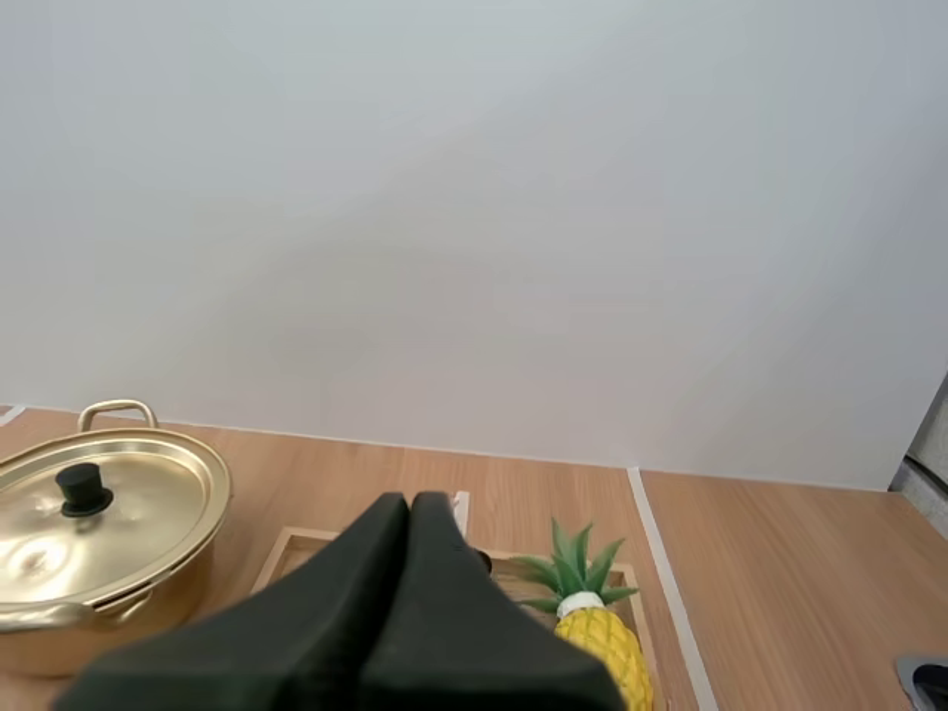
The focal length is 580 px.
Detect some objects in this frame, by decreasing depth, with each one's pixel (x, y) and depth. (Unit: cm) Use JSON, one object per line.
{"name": "wooden tray", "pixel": [294, 545], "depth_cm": 42.6}
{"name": "yellow toy pineapple", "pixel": [581, 597], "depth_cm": 34.9}
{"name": "gold pot with lid", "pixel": [107, 538], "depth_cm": 34.0}

